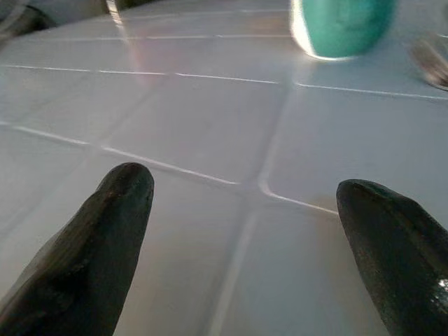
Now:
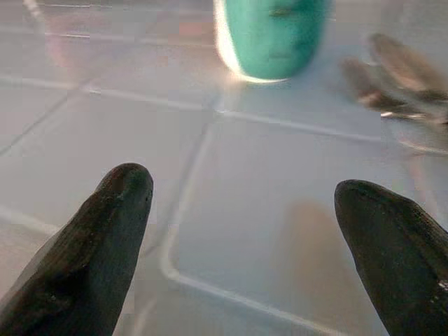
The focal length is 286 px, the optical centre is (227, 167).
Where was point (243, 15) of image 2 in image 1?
out of view
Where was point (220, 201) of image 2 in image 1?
[303, 148]
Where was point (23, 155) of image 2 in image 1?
[135, 121]
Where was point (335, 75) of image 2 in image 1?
[406, 51]
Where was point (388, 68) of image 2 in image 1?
out of view
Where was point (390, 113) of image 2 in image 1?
out of view
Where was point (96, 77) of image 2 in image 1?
[182, 66]
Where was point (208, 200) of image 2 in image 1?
[293, 147]
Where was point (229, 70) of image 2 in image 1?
[301, 51]
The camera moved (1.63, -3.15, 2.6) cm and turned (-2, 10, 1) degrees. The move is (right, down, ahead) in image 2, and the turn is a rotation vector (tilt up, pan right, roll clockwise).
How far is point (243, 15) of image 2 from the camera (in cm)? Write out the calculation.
Match in image 1: out of view, so can't triangulate
Depth ≈ 15.9 cm
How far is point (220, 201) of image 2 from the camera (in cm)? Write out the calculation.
Match in image 1: (303, 148)
Lens distortion: small
Without the rotation = (303, 148) rotated by (2, -10, -1) degrees = (251, 138)
Parallax in y = 138 - 201 = -63 px
Pixels from centre = 138 - 167 = -29 px
Depth = (focal length * move down - pixels from centre * move ahead) / parallax = (286 * (-3.15) - (-29) * 2.6) / (-63) = (-900.9 - (-75.4)) / (-63) = -825.5 / (-63) = 13.1 cm
